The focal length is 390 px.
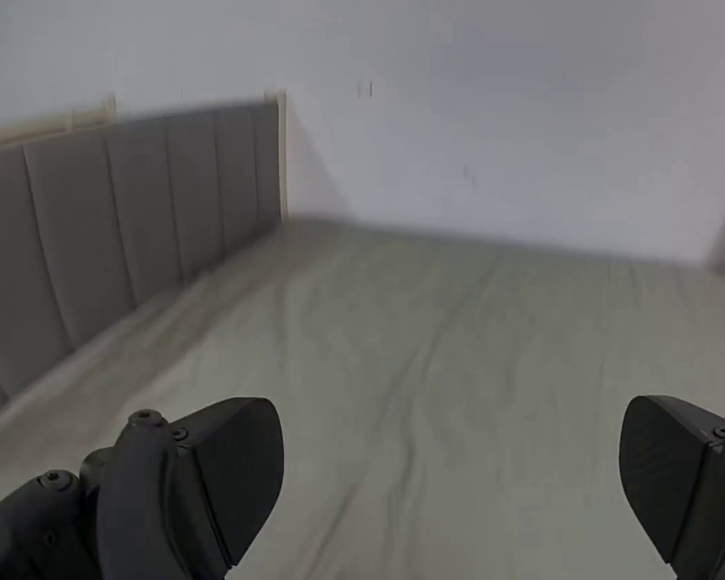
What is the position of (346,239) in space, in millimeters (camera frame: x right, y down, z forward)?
(-47, -137, 1064)

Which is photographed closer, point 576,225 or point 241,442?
point 241,442

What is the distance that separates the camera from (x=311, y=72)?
3.434 feet

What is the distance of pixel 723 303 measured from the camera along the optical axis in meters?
0.682

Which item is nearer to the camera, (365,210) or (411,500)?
(411,500)

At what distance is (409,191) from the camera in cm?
112.0

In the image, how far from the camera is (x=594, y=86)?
2.634ft

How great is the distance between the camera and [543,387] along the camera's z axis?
54.2cm

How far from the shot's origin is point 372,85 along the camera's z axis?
1010 millimetres

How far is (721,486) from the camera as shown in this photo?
0.044m

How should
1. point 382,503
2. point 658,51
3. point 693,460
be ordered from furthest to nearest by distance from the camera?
point 658,51, point 382,503, point 693,460

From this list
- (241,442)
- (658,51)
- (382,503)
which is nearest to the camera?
(241,442)

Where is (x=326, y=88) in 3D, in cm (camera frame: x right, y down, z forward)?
(-12.8, -58.9, 105.5)

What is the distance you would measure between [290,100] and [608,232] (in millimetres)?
1058

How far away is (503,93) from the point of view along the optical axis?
901mm

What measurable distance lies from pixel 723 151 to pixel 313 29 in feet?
4.270

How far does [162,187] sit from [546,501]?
82.5 centimetres

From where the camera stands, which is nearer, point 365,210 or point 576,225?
point 576,225

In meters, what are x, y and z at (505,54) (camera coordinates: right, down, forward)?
(0.360, -0.624, 0.849)

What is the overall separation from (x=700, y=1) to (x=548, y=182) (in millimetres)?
732

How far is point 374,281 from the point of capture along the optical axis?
2.790 feet

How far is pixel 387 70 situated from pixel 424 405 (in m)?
0.893

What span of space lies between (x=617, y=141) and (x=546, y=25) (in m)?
0.384
